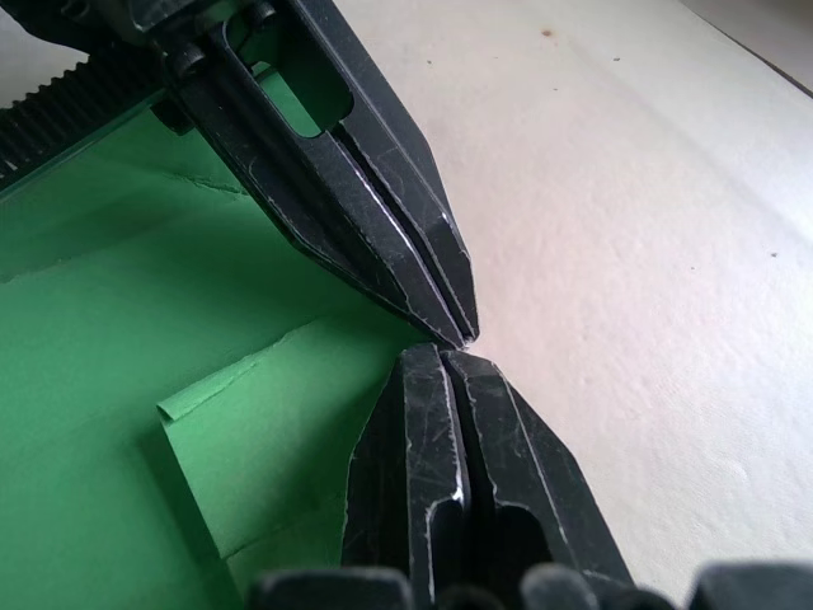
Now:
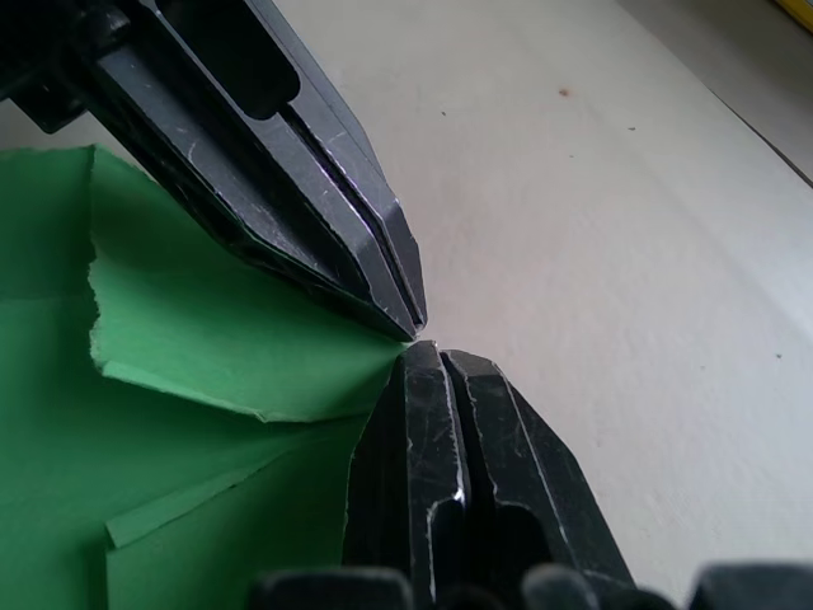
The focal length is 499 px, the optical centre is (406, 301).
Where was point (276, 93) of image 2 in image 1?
moved
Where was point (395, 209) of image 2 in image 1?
moved
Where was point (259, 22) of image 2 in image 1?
moved
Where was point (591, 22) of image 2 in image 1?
out of view
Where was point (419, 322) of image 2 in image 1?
moved
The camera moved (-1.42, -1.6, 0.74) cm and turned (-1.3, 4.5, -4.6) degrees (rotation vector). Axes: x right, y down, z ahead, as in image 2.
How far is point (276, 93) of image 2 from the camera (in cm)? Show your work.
Match in image 1: it moved, so can't triangulate
Depth by eye ≈ 8.1 cm
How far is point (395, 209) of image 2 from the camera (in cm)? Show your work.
Match in image 1: it moved, so can't triangulate
Depth by eye ≈ 9.1 cm
